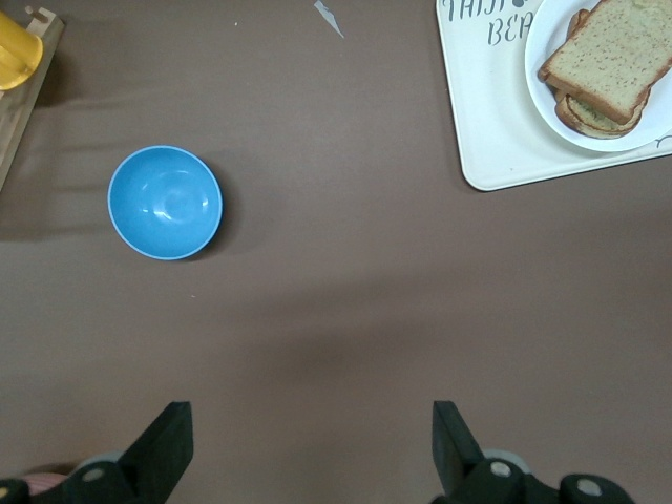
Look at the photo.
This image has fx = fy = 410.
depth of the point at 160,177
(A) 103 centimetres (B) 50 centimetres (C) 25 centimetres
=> B
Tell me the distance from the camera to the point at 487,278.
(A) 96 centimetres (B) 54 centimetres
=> B
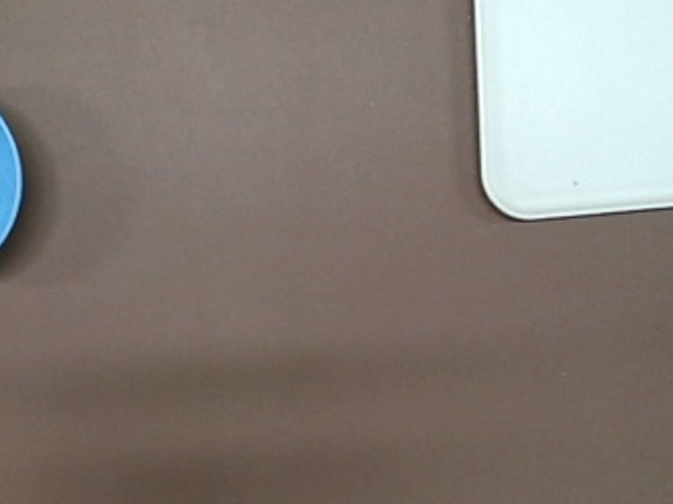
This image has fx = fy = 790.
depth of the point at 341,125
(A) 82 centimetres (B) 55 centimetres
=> B
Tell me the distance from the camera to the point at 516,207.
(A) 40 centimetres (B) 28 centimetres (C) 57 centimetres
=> C
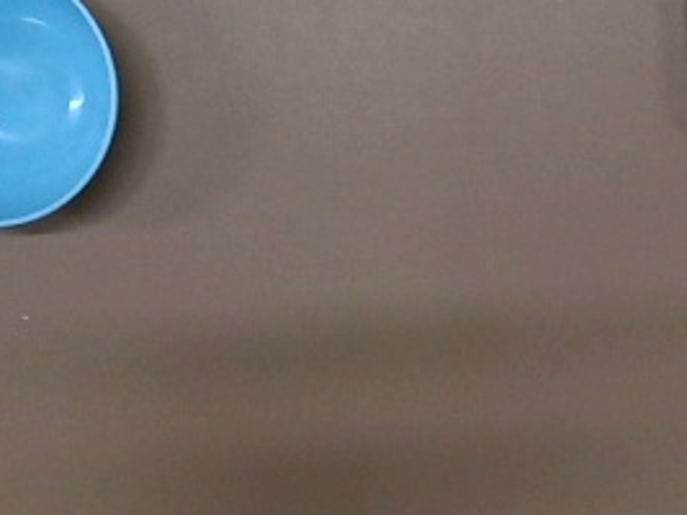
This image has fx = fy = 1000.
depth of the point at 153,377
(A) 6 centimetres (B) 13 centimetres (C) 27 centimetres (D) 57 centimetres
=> D
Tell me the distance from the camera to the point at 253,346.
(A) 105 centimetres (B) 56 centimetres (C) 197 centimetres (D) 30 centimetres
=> B
